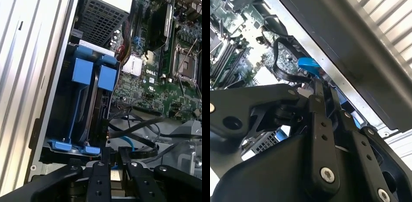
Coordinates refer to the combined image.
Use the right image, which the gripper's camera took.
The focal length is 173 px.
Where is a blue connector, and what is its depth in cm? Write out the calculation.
Position in the image: (309, 67)
Edges: (298, 58), (318, 69)
Size in the image = √((318 - 298)² + (69 - 58)²) = 23 px
Actual size ≈ 2.3 cm
Depth = focal length × actual size / size in the image = 173 × 2.3 / 23 = 17.3 cm
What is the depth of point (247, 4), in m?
0.20
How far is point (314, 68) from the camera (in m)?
0.17
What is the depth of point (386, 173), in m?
0.10
